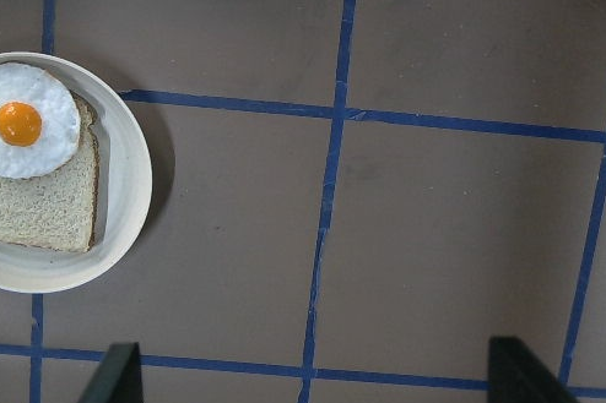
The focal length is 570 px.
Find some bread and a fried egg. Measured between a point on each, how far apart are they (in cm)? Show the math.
Bread: pixel (47, 211), depth ≈ 47.1 cm
Fried egg: pixel (22, 121), depth ≈ 44.6 cm
Difference across the image ≈ 7.3 cm
Depth difference = 47.1 - 44.6 = 2.5 cm
Distance = sqrt(difference across the image^2 + depth difference^2) = sqrt(7.3^2 + 2.5^2) = 7.7 cm
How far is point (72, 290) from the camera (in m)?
0.503
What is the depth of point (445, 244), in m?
0.501
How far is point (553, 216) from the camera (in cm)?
49.8
